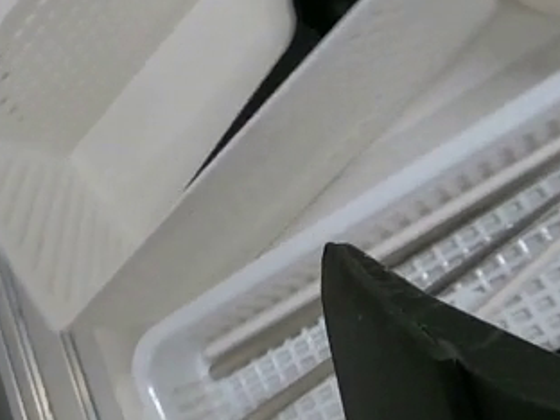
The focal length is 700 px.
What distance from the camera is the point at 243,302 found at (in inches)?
11.77

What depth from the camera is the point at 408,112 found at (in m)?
0.309

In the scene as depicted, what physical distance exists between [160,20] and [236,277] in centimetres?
13.8

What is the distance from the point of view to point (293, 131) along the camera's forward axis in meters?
0.250

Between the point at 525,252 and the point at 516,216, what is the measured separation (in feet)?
0.047

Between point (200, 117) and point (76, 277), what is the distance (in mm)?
104

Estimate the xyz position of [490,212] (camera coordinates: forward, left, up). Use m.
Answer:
(0.293, -0.082, -0.001)

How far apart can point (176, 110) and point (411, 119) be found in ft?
0.381

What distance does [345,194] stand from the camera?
0.317m

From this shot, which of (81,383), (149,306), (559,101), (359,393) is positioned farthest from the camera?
(81,383)

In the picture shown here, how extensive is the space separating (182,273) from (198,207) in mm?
45

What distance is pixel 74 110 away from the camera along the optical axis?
1.141ft

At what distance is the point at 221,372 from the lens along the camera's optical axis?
0.326 metres

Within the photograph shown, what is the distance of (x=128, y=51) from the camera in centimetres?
34.2

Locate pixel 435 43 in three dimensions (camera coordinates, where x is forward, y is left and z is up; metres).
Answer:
(0.276, -0.058, 0.063)

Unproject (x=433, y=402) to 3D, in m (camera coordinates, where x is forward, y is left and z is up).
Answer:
(0.088, -0.018, -0.023)

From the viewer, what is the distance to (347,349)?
131 mm

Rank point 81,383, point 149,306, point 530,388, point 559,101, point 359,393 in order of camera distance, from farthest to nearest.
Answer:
point 81,383 → point 149,306 → point 559,101 → point 359,393 → point 530,388

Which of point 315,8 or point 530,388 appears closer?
point 530,388

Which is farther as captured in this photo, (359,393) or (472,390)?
(359,393)

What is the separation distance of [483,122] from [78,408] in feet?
0.843

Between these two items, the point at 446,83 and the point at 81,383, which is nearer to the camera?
the point at 446,83

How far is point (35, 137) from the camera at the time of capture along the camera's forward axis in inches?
13.37
